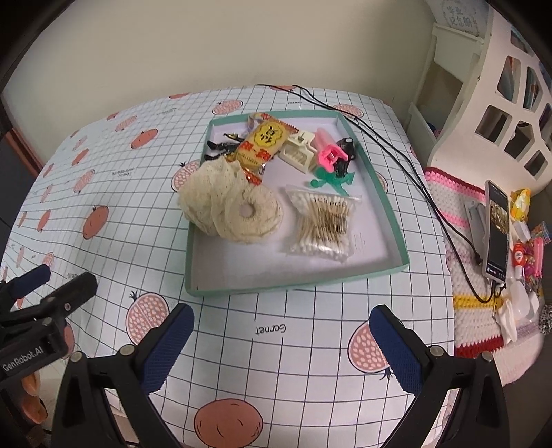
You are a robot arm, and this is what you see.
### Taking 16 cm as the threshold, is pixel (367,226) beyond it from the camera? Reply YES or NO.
YES

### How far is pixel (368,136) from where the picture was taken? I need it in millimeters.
Pixel (368,136) sits about 330 mm away.

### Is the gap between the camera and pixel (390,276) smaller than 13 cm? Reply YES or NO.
NO

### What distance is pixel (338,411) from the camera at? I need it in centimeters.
15.8 cm from the camera.

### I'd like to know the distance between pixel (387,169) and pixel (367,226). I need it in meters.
Roughly 0.126 m.

